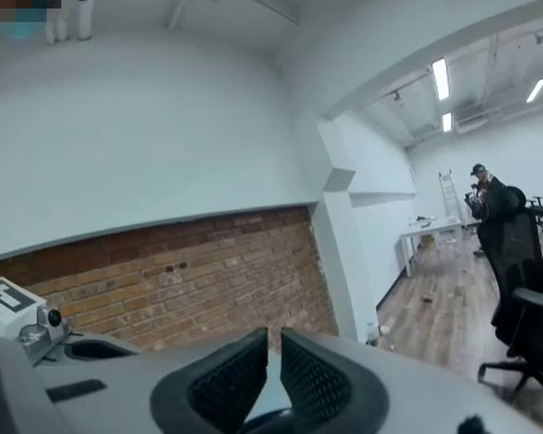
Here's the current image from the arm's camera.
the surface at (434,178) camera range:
4.83 m
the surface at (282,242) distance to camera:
1.36 m
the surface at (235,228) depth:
1.16 m
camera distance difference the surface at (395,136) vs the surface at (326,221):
3.06 m
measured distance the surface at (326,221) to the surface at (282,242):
0.43 m
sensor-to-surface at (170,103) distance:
0.97 m
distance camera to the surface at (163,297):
0.80 m
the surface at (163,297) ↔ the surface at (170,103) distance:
1.11 m
